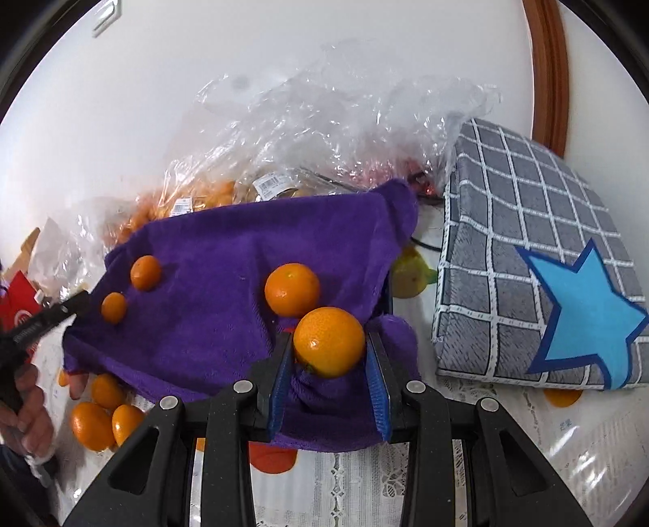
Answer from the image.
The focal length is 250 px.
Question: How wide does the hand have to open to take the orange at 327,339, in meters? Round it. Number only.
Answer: 0.03

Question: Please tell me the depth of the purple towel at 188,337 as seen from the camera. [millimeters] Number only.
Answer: 179

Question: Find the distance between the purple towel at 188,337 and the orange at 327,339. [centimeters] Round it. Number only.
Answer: 14

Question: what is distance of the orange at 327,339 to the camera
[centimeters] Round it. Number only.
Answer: 10

